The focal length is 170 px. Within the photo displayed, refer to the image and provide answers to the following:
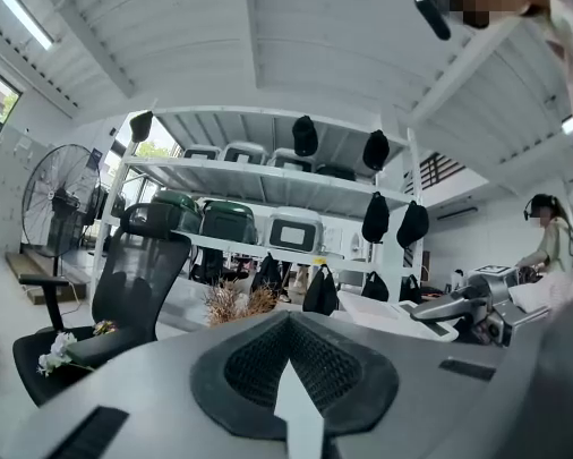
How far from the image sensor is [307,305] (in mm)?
711

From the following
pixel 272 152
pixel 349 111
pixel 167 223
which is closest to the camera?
pixel 167 223

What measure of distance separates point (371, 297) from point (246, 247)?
0.625m

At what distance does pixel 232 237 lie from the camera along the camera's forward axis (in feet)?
3.072

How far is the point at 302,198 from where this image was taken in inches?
49.69

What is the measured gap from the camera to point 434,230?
396.9 centimetres

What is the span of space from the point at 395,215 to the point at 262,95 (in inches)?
71.89

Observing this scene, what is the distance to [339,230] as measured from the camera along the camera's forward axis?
14.859ft

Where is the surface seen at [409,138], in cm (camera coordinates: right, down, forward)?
(86.8, -64.2, 98.0)

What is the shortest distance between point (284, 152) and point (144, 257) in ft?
3.183

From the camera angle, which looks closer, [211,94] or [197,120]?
[197,120]

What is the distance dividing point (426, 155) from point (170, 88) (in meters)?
5.744

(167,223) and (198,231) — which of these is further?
(198,231)

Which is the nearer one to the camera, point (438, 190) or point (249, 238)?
point (249, 238)

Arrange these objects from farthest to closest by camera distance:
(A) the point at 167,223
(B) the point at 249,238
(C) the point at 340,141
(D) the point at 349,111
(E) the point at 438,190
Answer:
(E) the point at 438,190 > (D) the point at 349,111 > (C) the point at 340,141 > (B) the point at 249,238 > (A) the point at 167,223

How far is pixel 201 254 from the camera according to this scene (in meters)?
1.614

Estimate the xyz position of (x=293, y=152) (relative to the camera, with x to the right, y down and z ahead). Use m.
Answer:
(0.047, -0.490, 1.033)

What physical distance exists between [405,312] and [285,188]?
0.988m

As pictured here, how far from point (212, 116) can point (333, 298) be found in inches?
53.47

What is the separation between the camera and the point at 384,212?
0.788m

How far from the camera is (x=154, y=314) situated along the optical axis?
0.538m

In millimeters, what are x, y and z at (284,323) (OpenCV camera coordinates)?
(-1, 59, 98)

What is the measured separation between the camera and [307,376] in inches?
3.31
